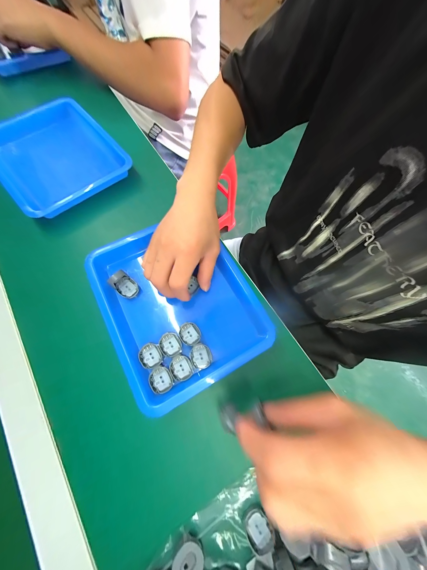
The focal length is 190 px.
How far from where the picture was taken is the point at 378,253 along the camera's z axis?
8.11 inches

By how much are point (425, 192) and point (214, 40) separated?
64.9 centimetres

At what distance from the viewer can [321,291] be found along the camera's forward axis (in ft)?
0.937

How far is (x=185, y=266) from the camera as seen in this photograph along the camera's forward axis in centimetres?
19.8

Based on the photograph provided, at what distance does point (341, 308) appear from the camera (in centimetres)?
26.1

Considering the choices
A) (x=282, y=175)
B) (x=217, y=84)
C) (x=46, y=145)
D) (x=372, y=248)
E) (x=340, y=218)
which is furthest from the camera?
(x=282, y=175)

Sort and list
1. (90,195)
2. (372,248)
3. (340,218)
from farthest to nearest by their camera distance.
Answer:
(90,195)
(340,218)
(372,248)

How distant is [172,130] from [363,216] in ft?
1.861

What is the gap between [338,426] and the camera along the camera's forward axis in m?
0.129

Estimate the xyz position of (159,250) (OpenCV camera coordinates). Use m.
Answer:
(-0.058, -0.037, 0.204)

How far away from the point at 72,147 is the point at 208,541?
1.954 feet

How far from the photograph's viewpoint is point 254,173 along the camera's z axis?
131.5 centimetres

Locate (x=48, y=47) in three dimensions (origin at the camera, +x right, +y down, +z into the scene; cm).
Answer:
(-34.2, -49.0, 39.2)

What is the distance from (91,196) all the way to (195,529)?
0.445 meters

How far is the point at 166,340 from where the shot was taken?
236mm

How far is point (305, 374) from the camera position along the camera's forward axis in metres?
0.235

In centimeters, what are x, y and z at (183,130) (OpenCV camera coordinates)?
(-8.7, -44.8, 55.0)

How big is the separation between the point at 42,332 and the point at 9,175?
0.272 meters

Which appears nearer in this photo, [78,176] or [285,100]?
[285,100]

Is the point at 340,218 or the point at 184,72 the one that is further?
the point at 184,72

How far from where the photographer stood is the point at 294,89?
0.230m

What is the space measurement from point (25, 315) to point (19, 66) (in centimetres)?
52.9
